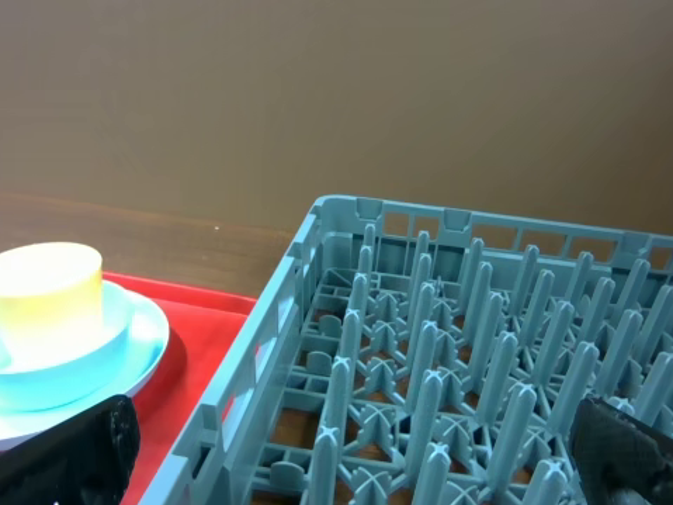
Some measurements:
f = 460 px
Is the small yellow cup to the gripper's left or to its right?
Left.
Robot self-check: advance 30 centimetres in gripper direction; still short of the small light blue bowl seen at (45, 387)? Yes or no?
No.
Does the small light blue bowl lie left or right of the jaws?
Left.
how far is the small yellow cup in front of gripper along the direction its pointing
19.9 centimetres.
